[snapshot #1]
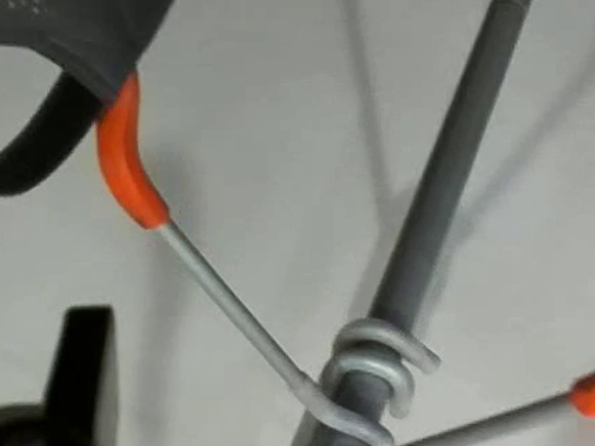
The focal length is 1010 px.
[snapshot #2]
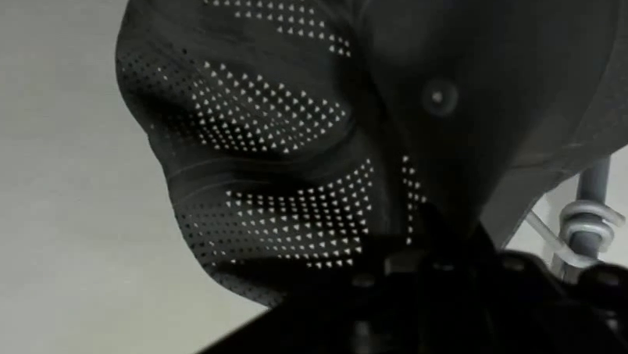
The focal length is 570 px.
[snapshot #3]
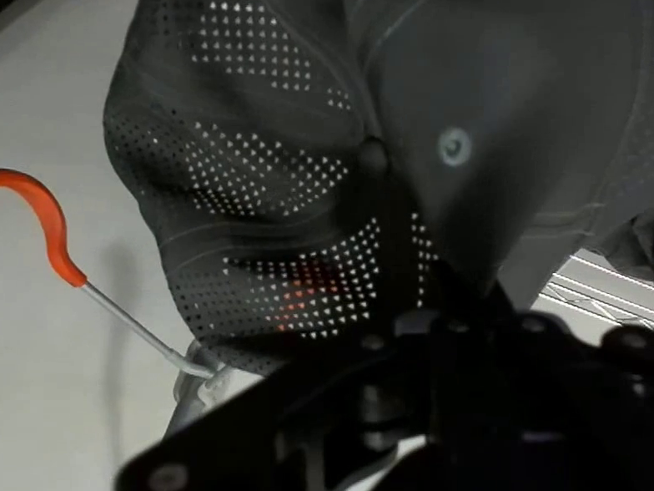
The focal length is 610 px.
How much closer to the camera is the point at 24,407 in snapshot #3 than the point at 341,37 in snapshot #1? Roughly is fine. 154 millimeters
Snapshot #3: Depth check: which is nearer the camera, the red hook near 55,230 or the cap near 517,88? the cap
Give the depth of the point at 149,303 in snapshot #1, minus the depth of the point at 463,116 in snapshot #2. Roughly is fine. 605 millimeters
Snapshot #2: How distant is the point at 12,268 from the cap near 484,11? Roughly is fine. 830 millimeters
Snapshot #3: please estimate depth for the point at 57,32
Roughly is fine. 1360 millimeters
